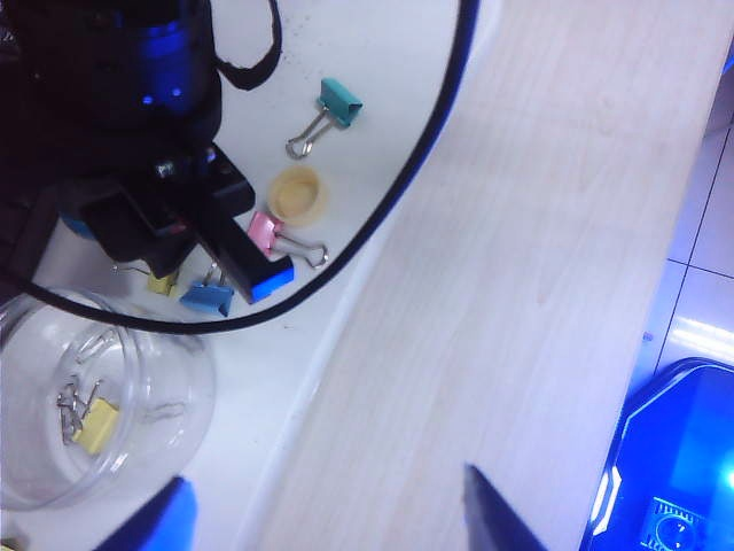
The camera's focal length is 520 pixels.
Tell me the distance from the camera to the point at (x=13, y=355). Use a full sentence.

From the lens, the point at (x=13, y=355) is about 271 millimetres away.

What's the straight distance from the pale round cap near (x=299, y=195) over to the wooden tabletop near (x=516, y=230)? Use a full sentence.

The distance from the pale round cap near (x=299, y=195) to the wooden tabletop near (x=516, y=230) is 135 millimetres.

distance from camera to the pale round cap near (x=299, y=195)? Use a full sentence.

The pale round cap near (x=299, y=195) is at a depth of 295 millimetres.

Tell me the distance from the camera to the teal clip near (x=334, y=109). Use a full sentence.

Relative to the camera, the teal clip near (x=334, y=109) sits at a depth of 303 millimetres.

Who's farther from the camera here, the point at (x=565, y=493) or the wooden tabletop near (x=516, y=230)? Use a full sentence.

Checking the point at (x=565, y=493) against the wooden tabletop near (x=516, y=230), the farther from the camera turns out to be the wooden tabletop near (x=516, y=230).

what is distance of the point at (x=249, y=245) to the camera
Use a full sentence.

The distance from the camera to the point at (x=249, y=245) comes out to 177 millimetres.

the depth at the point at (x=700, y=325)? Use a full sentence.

The estimated depth of the point at (x=700, y=325) from the camera is 980 millimetres.

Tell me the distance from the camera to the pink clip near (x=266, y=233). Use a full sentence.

The camera sees the pink clip near (x=266, y=233) at a depth of 291 millimetres.

